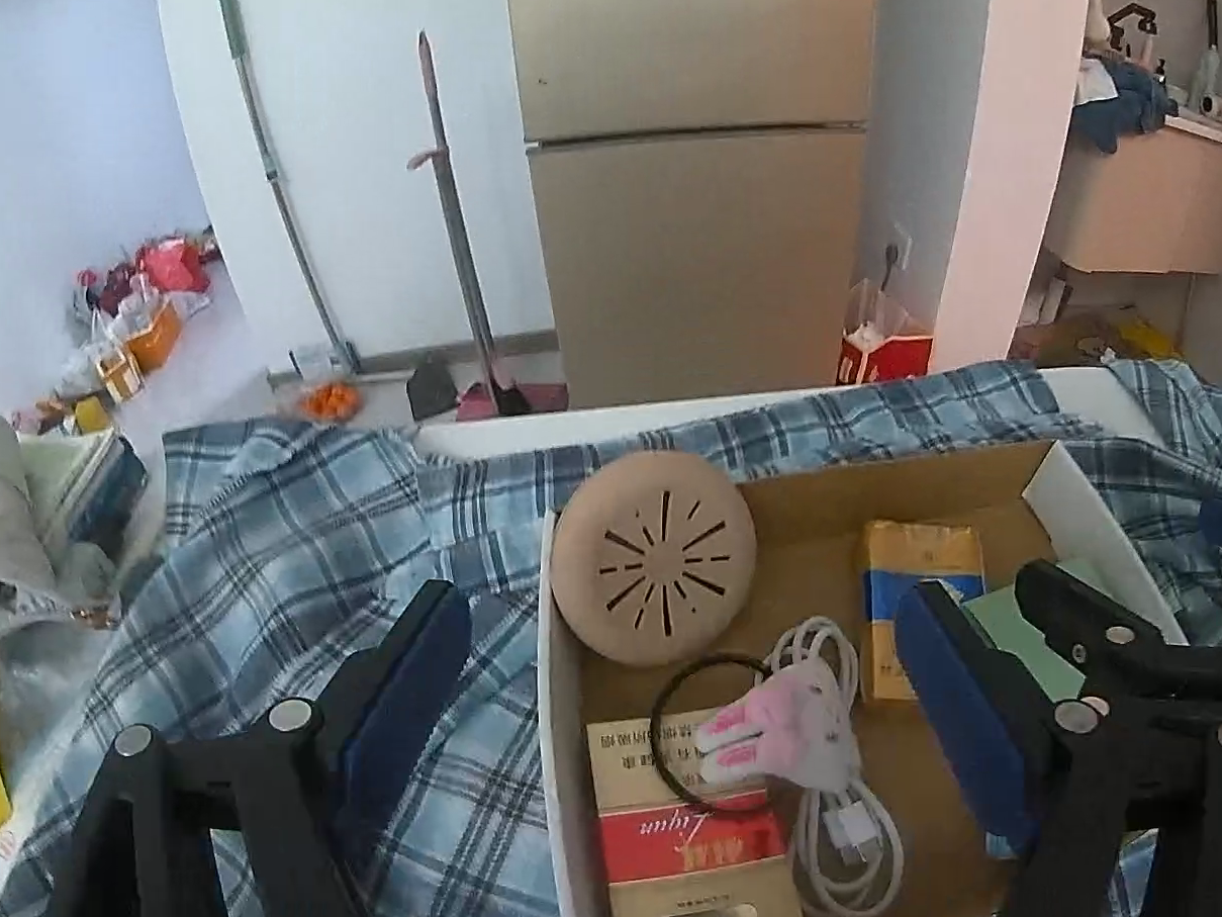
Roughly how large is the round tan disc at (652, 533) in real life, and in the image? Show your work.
Real size ≈ 8.0 cm
Opposite edges: (652, 452), (652, 665)
Apparent size = 665 - 452 = 213 px
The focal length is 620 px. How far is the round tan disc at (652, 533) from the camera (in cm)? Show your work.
Depth = focal length · real size / apparent size = 620 · 8.0 / 213 = 23.3 cm
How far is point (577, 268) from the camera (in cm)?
96.2
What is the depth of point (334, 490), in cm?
28.4
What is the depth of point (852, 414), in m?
0.343
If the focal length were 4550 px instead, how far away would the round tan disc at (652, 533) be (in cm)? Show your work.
Depth = focal length · real size / apparent size = 4550 · 8.0 / 213 = 170.9 cm
